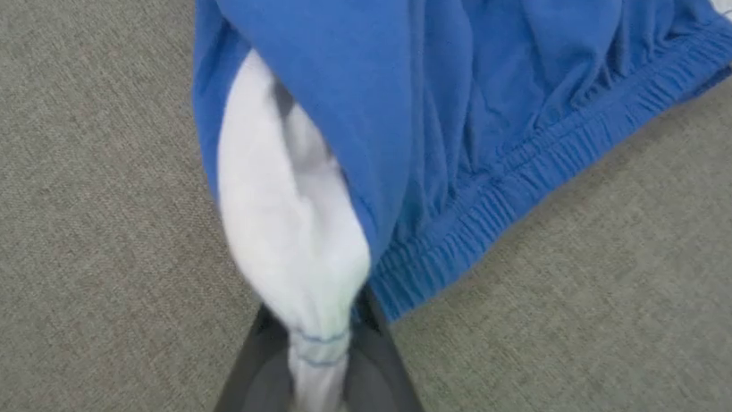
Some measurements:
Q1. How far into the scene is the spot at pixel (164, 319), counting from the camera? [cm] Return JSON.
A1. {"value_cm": 13.7}

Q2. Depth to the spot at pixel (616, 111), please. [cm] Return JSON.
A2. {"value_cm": 15.5}

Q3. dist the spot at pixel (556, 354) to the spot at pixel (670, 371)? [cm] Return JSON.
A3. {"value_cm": 4.0}

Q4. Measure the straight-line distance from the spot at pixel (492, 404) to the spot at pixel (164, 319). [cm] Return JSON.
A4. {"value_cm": 10.8}

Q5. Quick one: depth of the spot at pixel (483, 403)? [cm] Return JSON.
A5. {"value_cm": 14.2}

